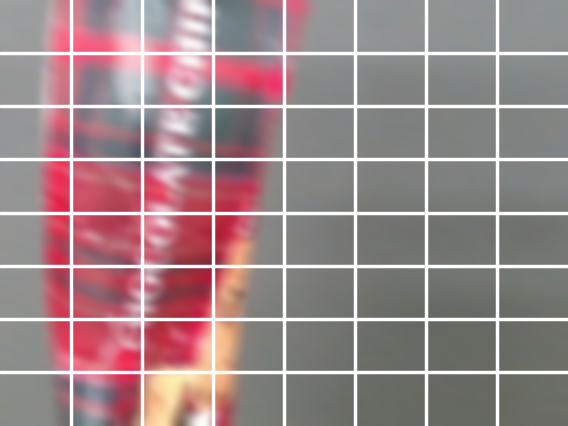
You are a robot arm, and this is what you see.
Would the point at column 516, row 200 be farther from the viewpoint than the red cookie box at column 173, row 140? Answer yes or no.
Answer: Yes.
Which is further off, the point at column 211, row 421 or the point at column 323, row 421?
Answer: The point at column 323, row 421.
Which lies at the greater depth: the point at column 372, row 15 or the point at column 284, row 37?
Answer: The point at column 372, row 15.
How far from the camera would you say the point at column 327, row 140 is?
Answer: 515mm.
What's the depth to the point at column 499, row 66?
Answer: 506mm.
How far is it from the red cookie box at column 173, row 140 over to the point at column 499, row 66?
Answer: 449mm.
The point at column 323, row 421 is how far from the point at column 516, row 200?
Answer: 224mm.
